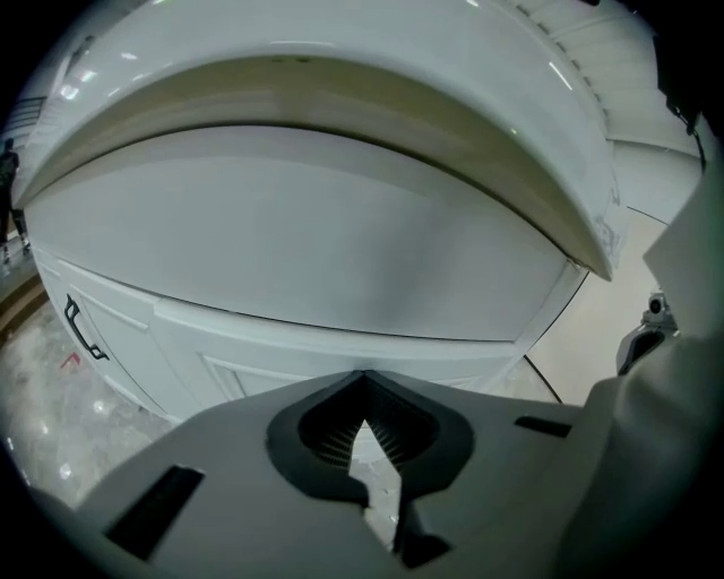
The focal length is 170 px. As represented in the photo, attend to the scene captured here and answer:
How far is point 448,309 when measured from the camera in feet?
0.333

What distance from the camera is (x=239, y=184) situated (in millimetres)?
69

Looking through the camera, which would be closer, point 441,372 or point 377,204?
point 377,204

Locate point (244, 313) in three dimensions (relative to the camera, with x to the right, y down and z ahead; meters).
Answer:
(-0.080, 0.017, 0.102)

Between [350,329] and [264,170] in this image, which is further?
[350,329]

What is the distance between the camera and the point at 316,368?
0.113m

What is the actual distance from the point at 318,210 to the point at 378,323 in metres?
0.079

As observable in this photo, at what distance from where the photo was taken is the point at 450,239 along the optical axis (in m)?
0.097

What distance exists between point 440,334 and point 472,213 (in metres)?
0.088

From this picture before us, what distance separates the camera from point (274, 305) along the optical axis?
0.101 meters

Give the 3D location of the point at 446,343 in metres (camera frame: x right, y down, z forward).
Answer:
(0.066, 0.044, 0.126)

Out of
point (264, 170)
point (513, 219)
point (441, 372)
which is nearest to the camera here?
point (264, 170)

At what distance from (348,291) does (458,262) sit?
7.4 cm

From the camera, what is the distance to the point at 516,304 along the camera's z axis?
0.111 meters

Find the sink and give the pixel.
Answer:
[339, 68]

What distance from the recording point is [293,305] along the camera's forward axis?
0.336 feet

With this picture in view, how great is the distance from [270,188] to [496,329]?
18.9cm

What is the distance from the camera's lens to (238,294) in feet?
0.317

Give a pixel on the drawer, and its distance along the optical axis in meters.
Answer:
(306, 260), 0.088 meters
